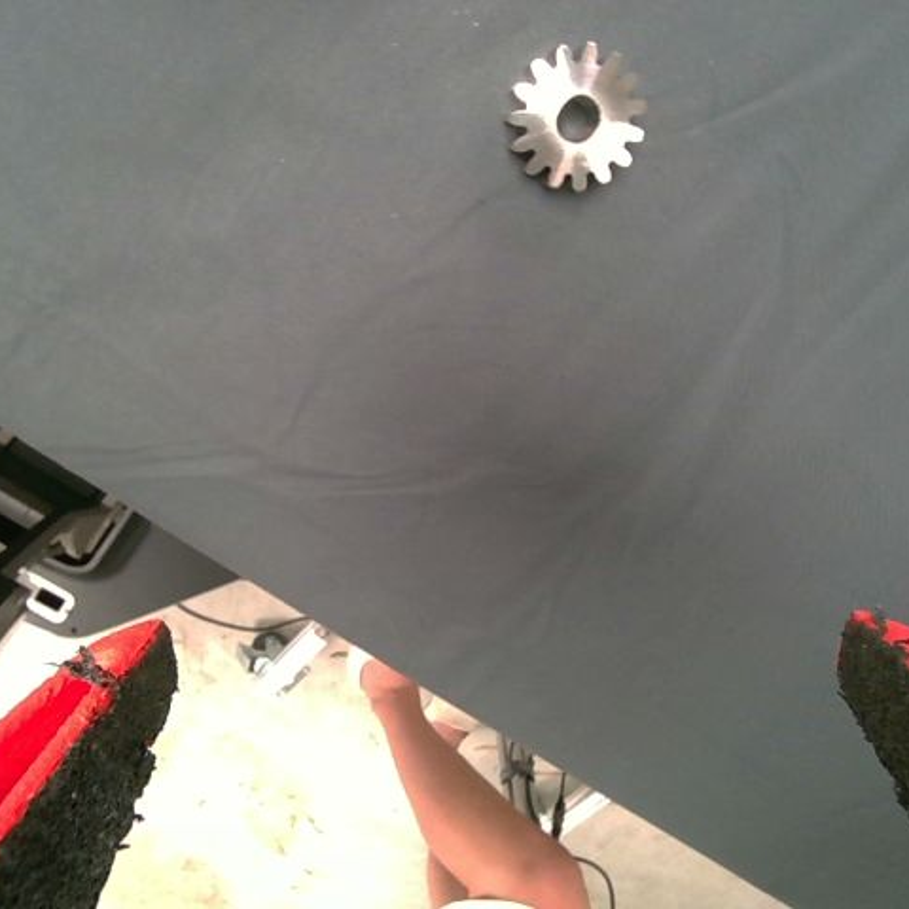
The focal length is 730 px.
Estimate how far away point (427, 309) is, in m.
0.315
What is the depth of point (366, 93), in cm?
28.0
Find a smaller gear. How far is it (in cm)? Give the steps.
Position in the image: (589, 89)
Endpoints: (567, 47), (586, 187)
Size in pixels = sqrt((586 - 567)^2 + (187 - 47)^2) = 141 px
True size: about 4.9 cm
Depth = focal length * true size / size in pixels = 730 * 4.9 / 141 = 25.4 cm
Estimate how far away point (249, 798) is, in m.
1.496
